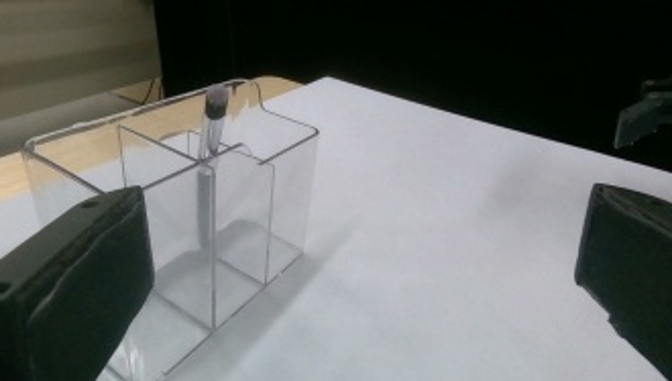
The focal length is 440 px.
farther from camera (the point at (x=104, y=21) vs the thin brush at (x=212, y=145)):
point at (x=104, y=21)
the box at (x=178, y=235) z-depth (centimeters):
17.0
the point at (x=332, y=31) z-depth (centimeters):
122.3
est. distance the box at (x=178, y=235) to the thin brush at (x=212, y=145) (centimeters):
3.7
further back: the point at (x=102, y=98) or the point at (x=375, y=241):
point at (x=102, y=98)
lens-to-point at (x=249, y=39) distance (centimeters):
142.7
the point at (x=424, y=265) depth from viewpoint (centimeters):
29.2
